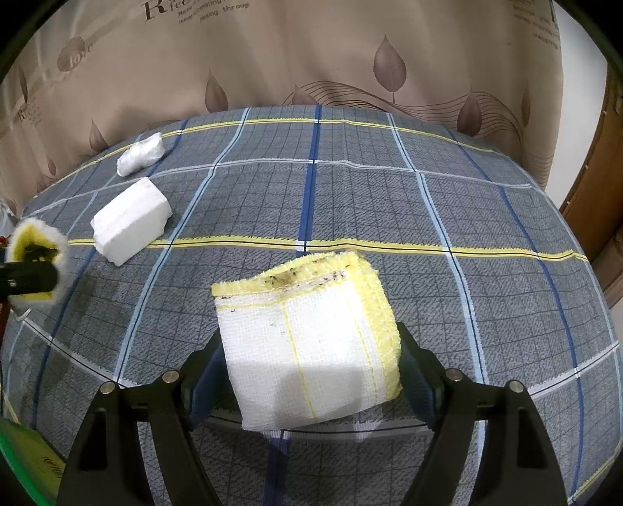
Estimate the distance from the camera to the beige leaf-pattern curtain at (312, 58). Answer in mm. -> 245mm or so.
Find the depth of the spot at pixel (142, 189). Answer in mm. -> The spot at pixel (142, 189) sits about 169mm away.
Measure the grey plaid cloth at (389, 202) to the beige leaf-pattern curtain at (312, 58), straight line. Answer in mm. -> Around 256mm, point to point.
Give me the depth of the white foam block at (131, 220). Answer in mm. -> 144mm, roughly.
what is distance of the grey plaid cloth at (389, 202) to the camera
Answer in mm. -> It's about 180mm away.
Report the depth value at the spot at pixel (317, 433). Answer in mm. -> The camera is 86mm from the spot at pixel (317, 433).
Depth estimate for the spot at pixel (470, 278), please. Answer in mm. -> 134mm.
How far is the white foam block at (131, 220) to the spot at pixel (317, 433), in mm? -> It comes to 186mm.
